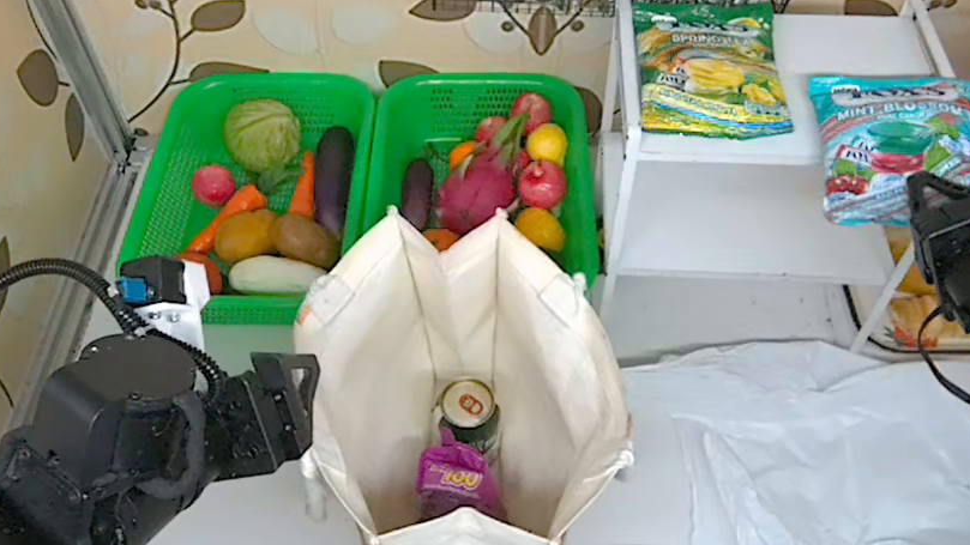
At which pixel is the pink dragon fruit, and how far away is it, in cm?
(487, 186), 107.0 cm
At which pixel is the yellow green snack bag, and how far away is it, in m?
(708, 70), 0.777 m
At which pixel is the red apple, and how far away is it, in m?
(542, 183), 1.082 m
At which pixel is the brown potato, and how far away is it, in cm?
(300, 240), 103.5 cm
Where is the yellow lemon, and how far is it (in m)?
(546, 143), 1.123 m
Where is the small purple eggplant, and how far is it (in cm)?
(417, 180), 114.6 cm
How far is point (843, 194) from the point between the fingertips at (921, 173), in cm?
6.2
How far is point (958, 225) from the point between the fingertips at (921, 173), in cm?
10.8
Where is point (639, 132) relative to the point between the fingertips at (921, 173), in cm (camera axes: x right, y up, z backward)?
-21.2, 3.9, -5.8
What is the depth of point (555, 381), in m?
0.780
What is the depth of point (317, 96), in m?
1.171
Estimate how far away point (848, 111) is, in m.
0.743
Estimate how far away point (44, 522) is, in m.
0.430
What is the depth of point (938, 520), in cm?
88.1
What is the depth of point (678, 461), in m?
0.923
